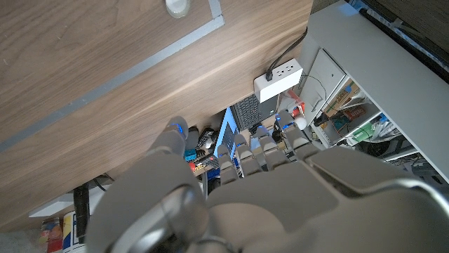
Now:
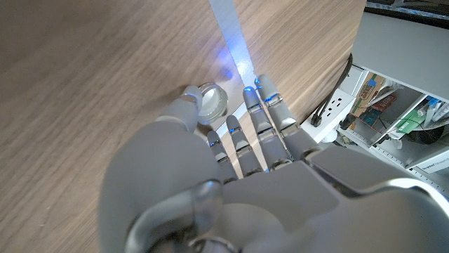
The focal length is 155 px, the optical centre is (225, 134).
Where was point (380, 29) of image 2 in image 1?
[374, 42]
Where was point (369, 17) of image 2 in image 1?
[369, 27]
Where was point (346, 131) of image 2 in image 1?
[317, 128]
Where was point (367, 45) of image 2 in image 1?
[358, 53]
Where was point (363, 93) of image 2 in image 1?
[339, 96]
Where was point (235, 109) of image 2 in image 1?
[201, 25]
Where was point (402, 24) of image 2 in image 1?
[391, 45]
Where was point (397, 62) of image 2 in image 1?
[372, 77]
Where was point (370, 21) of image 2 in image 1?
[368, 32]
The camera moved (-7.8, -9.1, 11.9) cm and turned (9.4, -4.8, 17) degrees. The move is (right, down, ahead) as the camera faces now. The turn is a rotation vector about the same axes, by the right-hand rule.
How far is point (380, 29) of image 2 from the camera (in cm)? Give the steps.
Same point in image 1: (374, 42)
Lens distortion: small, but non-square pixels can throw off triangulation
Depth by eye ≈ 117.5 cm
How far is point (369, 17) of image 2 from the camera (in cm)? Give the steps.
Same point in image 1: (369, 27)
Lens distortion: small, but non-square pixels can throw off triangulation
Depth by eye ≈ 125.4 cm
